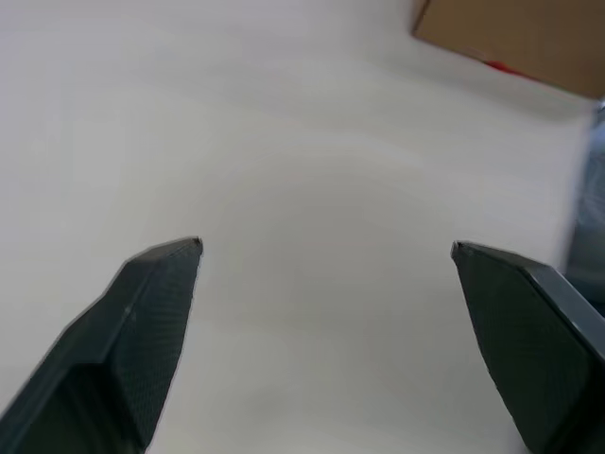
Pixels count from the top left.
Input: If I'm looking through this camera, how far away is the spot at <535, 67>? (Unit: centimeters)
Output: 25.8
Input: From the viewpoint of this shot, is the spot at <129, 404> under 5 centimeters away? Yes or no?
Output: no
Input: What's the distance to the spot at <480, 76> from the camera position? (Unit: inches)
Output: 10.3
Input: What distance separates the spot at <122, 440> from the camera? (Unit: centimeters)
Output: 6.3
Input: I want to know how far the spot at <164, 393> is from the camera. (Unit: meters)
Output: 0.074
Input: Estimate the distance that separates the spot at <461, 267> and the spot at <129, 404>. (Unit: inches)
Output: 3.2
